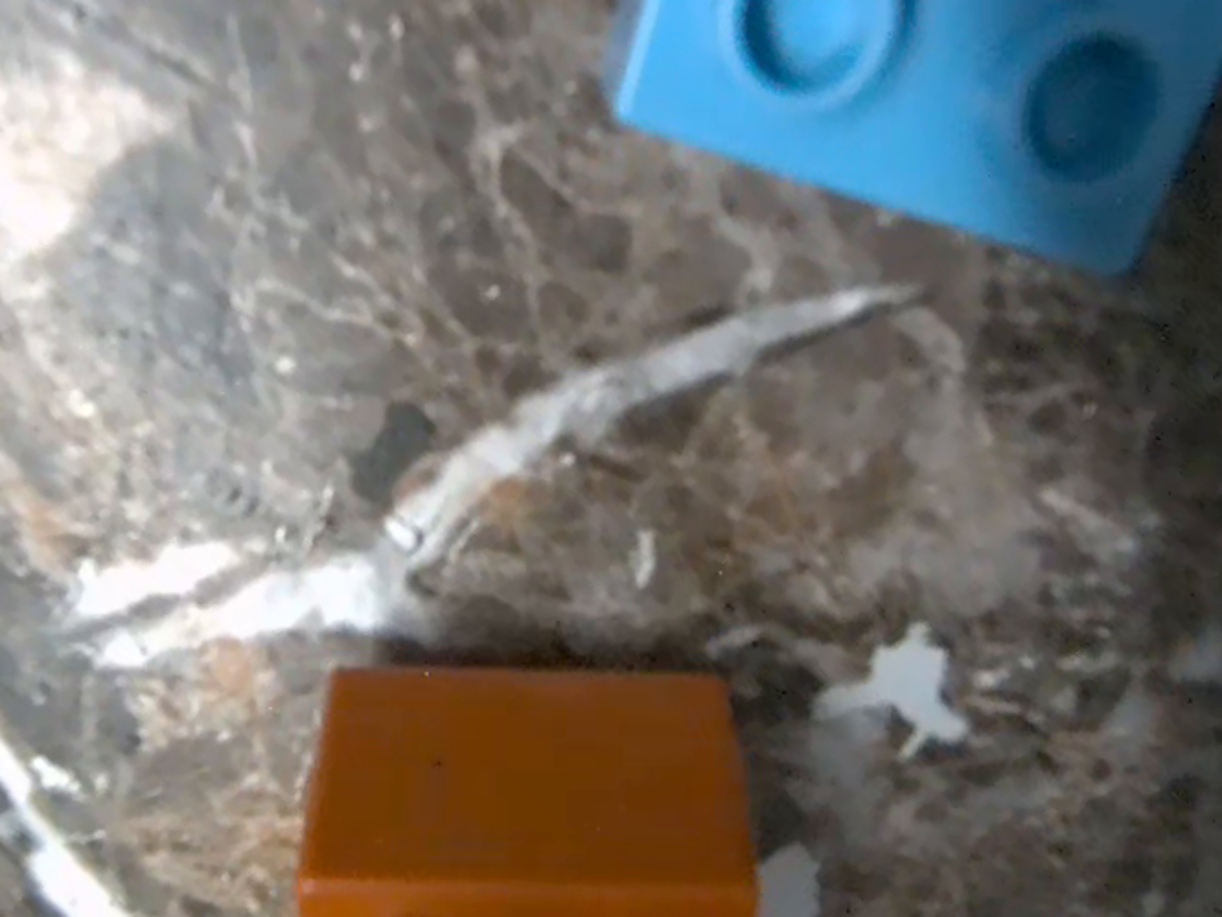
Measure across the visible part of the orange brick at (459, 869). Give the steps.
True size ~ 3.1 cm
Edges: (301, 866), (753, 876)
Size in pixels = sqrt((753 - 301)**2 + (876 - 866)**2) = 452 px
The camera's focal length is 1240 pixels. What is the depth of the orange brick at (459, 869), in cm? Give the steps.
Depth = focal length * true size / size in pixels = 1240 * 3.1 / 452 = 8.5 cm
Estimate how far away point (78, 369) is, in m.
0.098
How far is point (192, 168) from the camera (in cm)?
9.2
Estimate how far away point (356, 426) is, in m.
0.099
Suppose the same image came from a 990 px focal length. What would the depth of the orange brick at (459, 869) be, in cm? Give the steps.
Depth = focal length * true size / size in pixels = 990 * 3.1 / 452 = 6.8 cm
